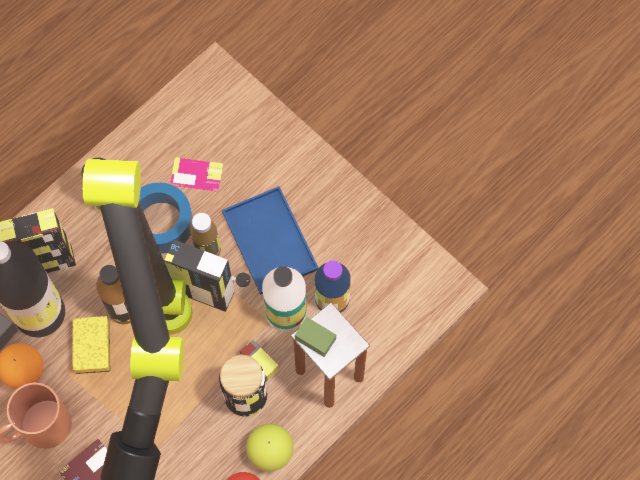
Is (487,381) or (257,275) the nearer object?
(257,275)

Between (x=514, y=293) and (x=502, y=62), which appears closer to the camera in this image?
(x=514, y=293)

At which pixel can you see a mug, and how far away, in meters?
(36, 416), 2.237 meters

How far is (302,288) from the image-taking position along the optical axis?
2167 mm

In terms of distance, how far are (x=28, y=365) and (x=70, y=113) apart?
1311 millimetres

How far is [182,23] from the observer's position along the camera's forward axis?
348.6 centimetres

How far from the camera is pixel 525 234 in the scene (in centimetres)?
328.4

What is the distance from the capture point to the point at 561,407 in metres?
3.136

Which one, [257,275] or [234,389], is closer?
[234,389]

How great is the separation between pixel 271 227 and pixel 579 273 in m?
1.146

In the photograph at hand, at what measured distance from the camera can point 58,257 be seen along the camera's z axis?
227.6 centimetres

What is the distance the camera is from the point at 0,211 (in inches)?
130.20

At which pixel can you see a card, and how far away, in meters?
(196, 174), 2.390 meters

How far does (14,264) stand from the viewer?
204.0 centimetres

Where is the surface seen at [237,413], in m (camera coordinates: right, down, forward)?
(-0.135, 0.285, 2.223)

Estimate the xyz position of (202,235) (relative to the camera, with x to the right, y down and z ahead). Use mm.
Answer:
(-193, -7, 2230)

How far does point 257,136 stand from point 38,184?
1.085 meters

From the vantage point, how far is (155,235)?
2300 mm

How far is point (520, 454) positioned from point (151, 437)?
4.967ft
